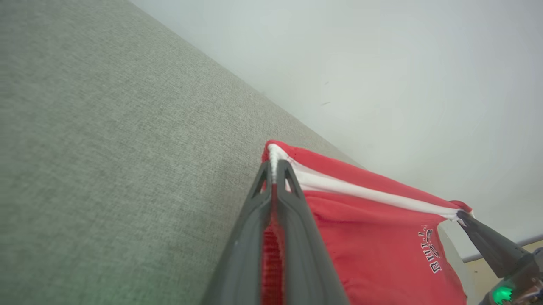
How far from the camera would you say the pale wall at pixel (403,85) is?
The distance between the lens and the pale wall at pixel (403,85) is 0.425m.
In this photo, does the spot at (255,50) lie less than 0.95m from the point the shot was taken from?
Yes.
